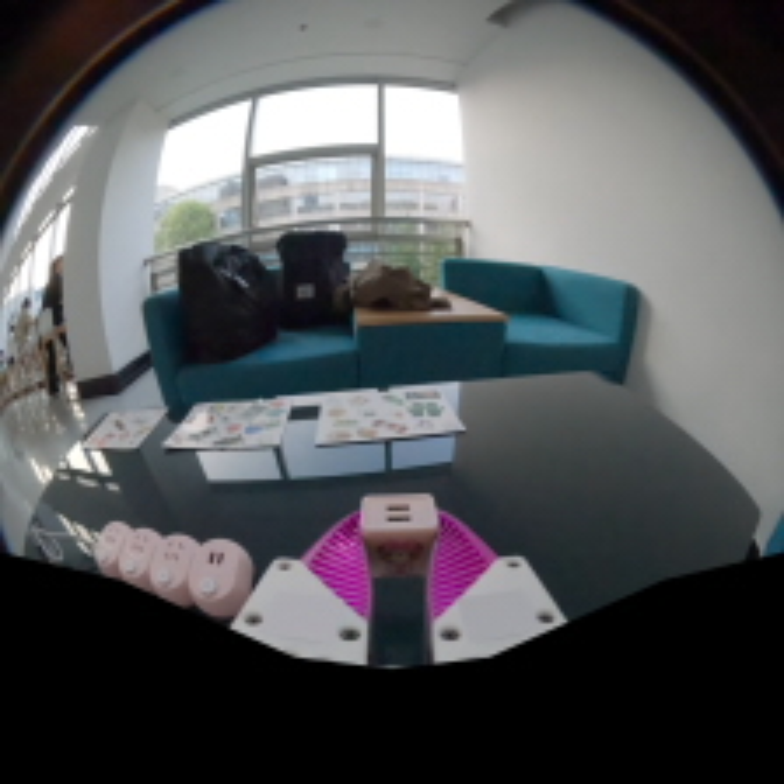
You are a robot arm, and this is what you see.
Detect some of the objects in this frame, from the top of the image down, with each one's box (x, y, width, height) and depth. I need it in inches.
black backpack: [276, 231, 70, 98]; 45.9 in
black backpack: [178, 242, 102, 122]; 32.0 in
teal sofa: [144, 259, 493, 161]; 53.2 in
brown bag: [346, 259, 98, 53]; 35.7 in
wooden side table: [354, 290, 154, 98]; 34.9 in
sticker sheet: [315, 388, 151, 56]; 18.6 in
sticker sheet: [164, 399, 126, 53]; 18.0 in

